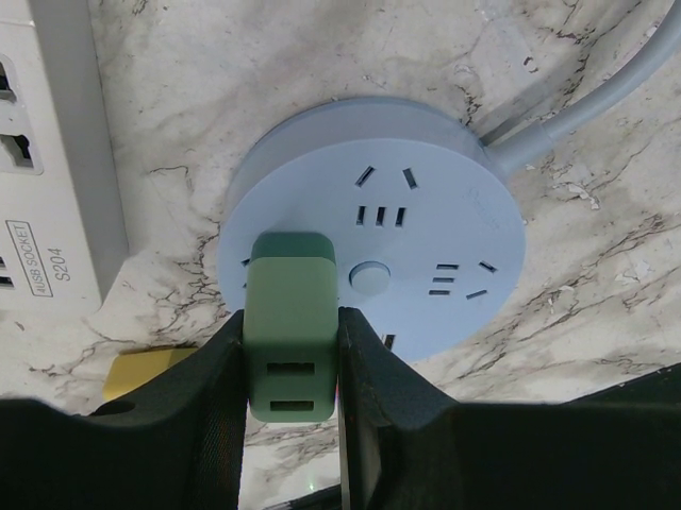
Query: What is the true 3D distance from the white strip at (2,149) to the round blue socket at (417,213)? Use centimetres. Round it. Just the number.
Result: 12
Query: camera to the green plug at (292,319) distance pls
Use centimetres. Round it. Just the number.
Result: 12
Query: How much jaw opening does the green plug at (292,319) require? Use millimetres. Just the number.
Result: 25
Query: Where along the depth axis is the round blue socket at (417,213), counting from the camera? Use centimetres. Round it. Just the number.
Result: 15
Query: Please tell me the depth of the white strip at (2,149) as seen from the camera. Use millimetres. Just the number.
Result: 126
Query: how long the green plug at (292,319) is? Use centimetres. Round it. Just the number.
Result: 6
